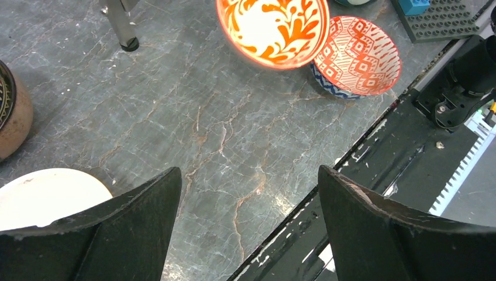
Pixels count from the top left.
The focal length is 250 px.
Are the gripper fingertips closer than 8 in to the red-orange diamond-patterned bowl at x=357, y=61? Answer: no
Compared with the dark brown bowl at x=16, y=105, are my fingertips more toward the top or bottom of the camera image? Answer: bottom
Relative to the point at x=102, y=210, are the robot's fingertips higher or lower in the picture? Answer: higher
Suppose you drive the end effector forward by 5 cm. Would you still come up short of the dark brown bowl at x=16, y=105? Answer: yes
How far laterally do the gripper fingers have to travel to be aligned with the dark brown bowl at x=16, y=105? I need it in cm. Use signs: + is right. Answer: -21.5
